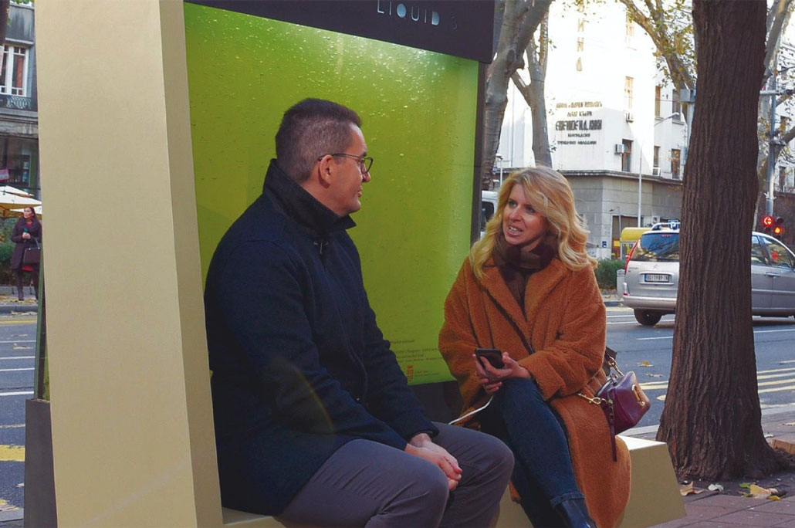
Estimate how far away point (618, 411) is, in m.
3.922
